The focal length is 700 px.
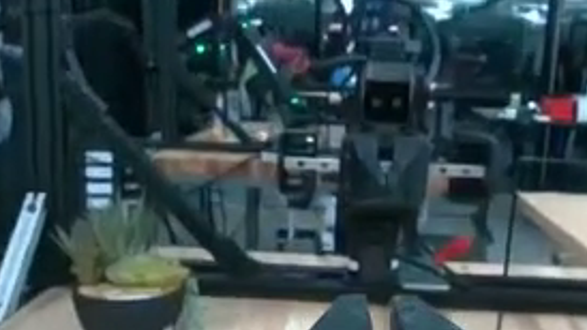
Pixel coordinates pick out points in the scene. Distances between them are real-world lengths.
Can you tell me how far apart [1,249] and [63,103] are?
216mm

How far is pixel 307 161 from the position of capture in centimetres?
60.8

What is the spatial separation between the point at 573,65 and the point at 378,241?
168.42 inches

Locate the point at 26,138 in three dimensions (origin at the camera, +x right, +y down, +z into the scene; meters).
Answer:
(-0.282, -0.027, 0.756)

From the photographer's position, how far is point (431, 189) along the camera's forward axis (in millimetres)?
604

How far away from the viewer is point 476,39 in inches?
180.01

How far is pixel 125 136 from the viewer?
2.487ft

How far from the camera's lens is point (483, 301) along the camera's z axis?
28.98 inches

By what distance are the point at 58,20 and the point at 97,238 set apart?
25.6 centimetres

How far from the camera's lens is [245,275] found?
0.770m

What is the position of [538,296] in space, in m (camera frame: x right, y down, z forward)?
(0.266, 0.142, 0.732)

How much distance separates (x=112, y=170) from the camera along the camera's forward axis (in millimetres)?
762

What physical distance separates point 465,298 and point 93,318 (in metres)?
0.385

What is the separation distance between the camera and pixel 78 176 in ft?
2.520

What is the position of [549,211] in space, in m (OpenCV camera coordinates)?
(0.213, 0.038, 0.566)

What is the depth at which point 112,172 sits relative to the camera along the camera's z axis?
0.762 m
